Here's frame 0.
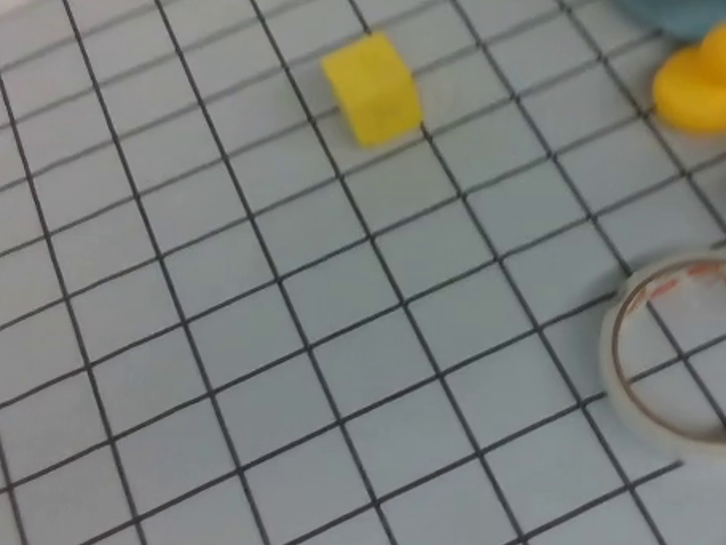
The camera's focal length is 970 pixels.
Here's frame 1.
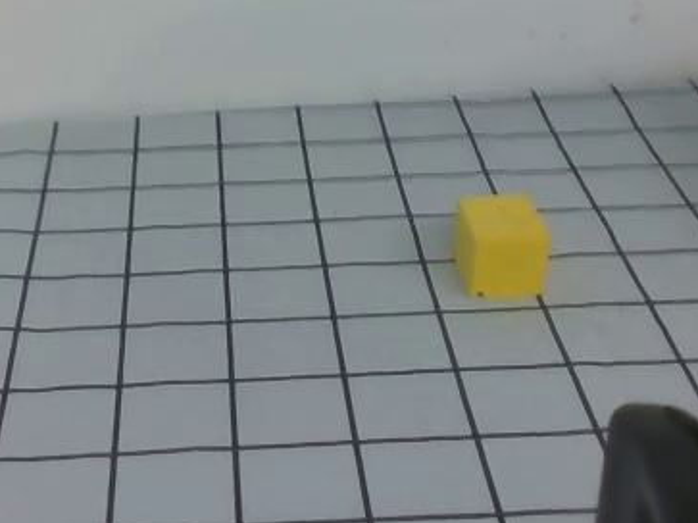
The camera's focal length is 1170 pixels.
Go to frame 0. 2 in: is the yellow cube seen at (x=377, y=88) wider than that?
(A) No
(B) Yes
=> A
